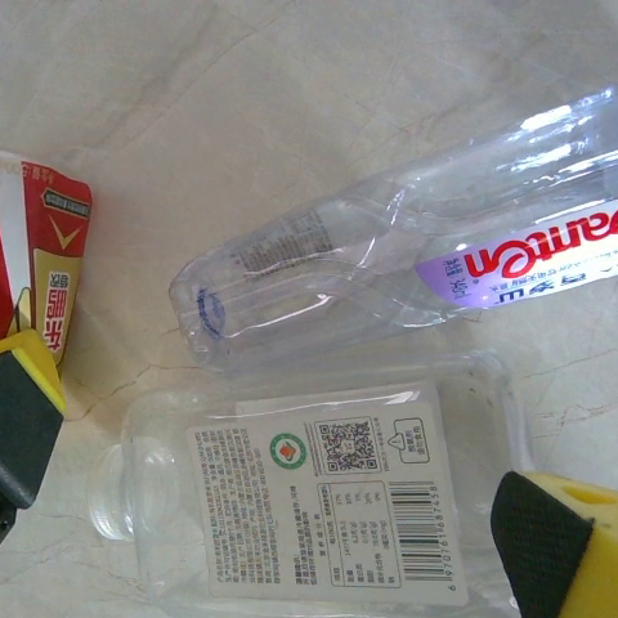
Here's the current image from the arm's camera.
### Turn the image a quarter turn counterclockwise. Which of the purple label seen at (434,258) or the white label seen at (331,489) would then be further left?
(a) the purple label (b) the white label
(a)

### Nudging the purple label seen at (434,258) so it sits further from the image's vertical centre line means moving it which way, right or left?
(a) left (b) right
(b)

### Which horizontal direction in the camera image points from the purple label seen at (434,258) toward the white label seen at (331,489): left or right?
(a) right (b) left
(b)

